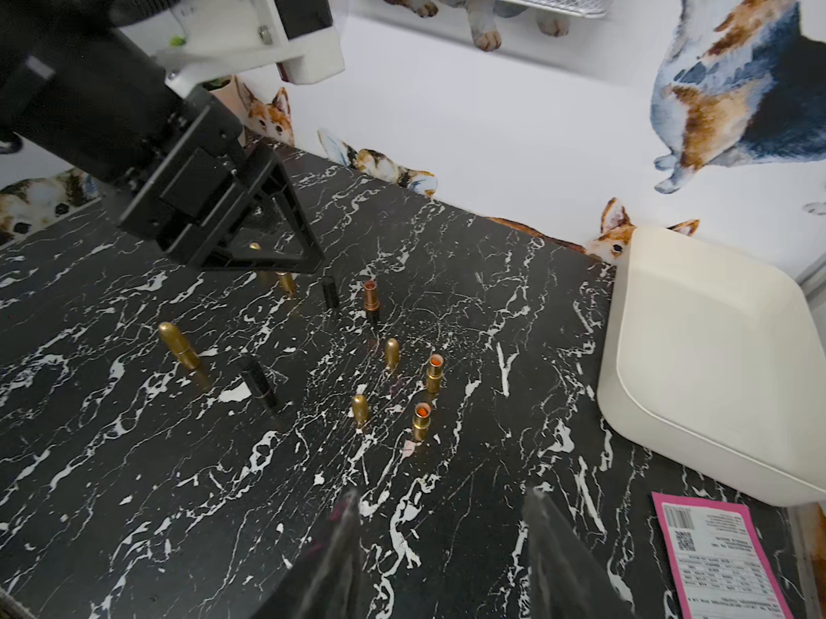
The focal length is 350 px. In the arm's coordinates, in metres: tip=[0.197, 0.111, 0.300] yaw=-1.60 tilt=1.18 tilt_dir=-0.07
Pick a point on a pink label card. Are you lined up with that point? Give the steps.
Pink label card: pixel (716, 563)
Going straight down, the gripper lands at: (420, 600)
Offset right in the image: about 0.301 m
Offset up in the image: about 0.031 m
Image right, in the arm's axes = (cos(yaw), sin(yaw)) = (cos(-1.60), sin(-1.60)) = (-0.029, -1.000)
Image up, in the arm's axes = (-sin(yaw), cos(yaw)) = (1.000, -0.029)
Move = offset right * image right + offset up * image up = 0.301 * (-0.029, -1.000) + 0.031 * (1.000, -0.029) = (0.022, -0.302) m
New position = tip + move = (0.197, 0.111) + (0.022, -0.302) = (0.219, -0.191) m
Length of the move = sqrt(0.022^2 + (-0.302)^2) = 0.303 m
Lined up (within 0.02 m)? 0.303 >= 0.02, so no
